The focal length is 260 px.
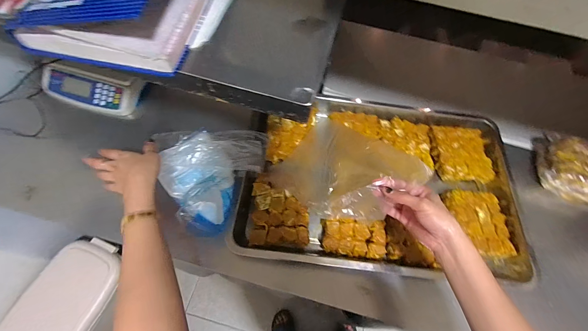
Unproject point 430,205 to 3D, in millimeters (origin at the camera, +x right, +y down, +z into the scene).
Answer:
(190, 55, 360)

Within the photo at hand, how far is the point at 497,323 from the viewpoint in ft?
1.022

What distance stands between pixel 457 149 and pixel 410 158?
0.908 feet

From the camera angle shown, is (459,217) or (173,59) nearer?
(173,59)

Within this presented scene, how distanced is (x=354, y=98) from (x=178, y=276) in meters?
1.091

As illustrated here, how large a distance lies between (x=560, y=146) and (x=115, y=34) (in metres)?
0.869

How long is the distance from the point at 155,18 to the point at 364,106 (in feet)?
1.599

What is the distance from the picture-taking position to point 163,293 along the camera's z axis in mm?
316

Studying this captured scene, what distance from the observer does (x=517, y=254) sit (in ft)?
1.653

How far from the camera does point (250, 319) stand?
1148 mm

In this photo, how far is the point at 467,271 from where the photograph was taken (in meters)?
0.336

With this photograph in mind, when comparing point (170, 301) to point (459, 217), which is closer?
point (170, 301)

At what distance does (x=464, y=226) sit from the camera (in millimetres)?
526

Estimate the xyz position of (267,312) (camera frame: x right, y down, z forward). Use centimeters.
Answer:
(-11.8, 65.6, 115.9)

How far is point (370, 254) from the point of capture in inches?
19.32

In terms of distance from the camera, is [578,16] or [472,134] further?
[472,134]

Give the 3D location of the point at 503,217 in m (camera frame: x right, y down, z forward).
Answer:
(0.434, 0.108, 0.536)

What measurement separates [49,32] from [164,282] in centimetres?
30.9

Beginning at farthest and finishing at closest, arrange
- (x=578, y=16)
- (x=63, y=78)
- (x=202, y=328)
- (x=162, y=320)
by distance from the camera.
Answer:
(x=202, y=328) > (x=63, y=78) > (x=578, y=16) > (x=162, y=320)

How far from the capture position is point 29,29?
0.274m

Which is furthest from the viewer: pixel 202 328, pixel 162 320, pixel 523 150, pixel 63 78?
pixel 202 328

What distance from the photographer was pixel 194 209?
1.625ft

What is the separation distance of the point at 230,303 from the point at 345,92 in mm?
1046
